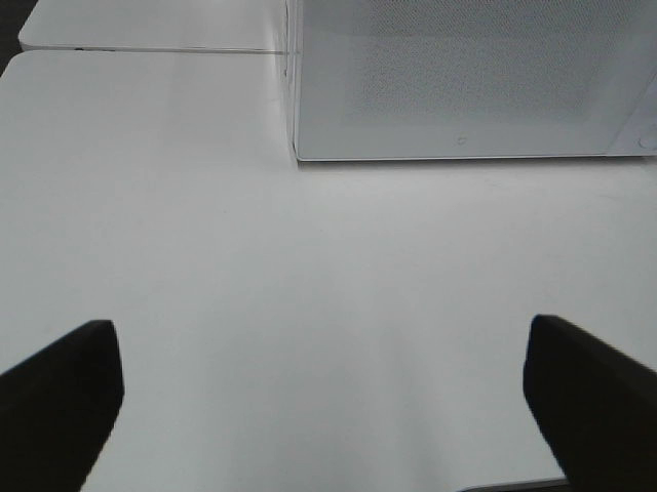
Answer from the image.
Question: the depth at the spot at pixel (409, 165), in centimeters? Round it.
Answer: About 54cm

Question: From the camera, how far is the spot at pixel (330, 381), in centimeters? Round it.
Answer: About 38cm

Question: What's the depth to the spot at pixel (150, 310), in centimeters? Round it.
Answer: About 41cm

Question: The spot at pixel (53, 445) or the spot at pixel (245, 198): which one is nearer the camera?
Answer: The spot at pixel (53, 445)

